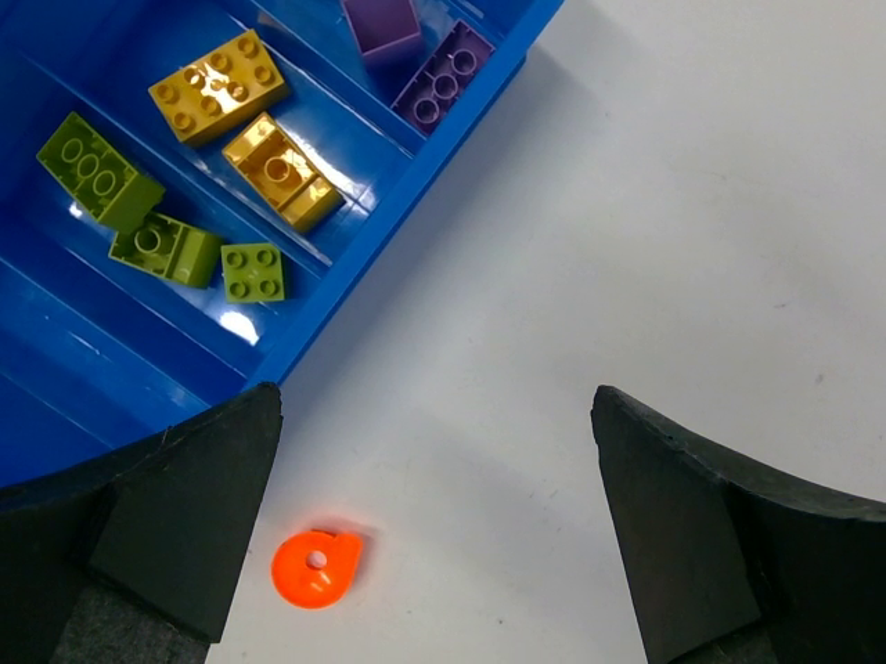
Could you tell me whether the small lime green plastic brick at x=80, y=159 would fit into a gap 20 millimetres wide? No
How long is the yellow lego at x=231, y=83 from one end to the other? 62 millimetres
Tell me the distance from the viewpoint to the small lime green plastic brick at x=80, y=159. 271 millimetres
